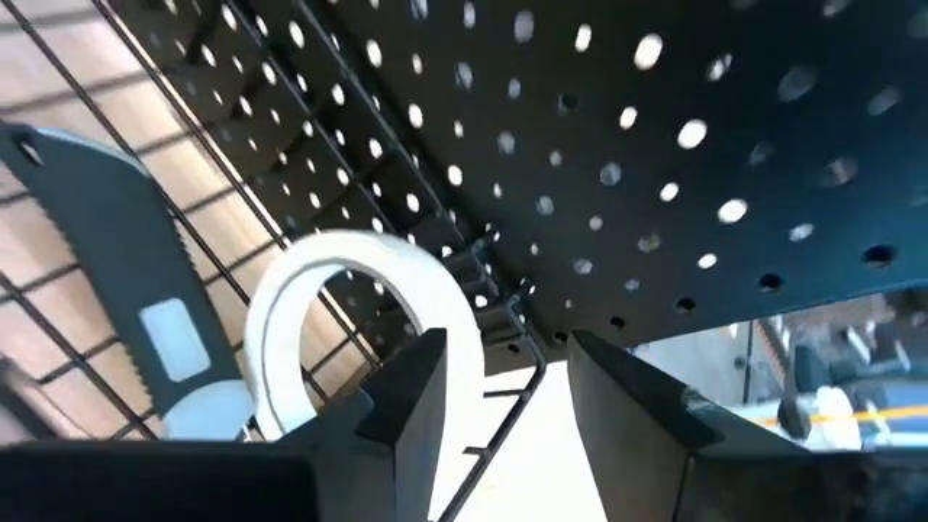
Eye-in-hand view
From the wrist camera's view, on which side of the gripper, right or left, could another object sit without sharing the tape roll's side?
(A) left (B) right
B
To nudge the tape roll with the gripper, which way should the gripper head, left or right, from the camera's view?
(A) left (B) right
A
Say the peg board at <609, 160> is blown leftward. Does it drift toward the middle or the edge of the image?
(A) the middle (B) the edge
A
